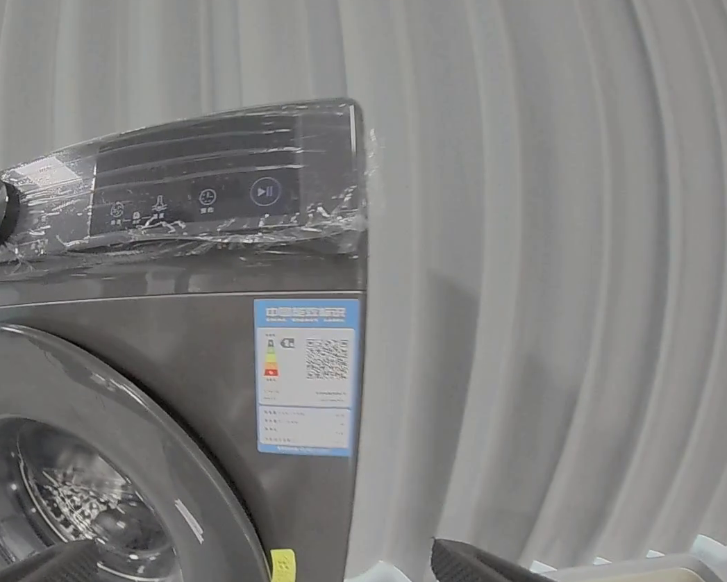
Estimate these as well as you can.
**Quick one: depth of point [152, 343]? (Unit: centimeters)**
22.4 centimeters

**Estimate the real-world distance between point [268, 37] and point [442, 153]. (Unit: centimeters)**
39.2 centimeters

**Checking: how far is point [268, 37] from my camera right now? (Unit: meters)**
0.629 meters

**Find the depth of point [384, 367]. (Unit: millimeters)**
683 millimeters

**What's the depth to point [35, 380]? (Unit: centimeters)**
22.1 centimeters

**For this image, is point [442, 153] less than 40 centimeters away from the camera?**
nope

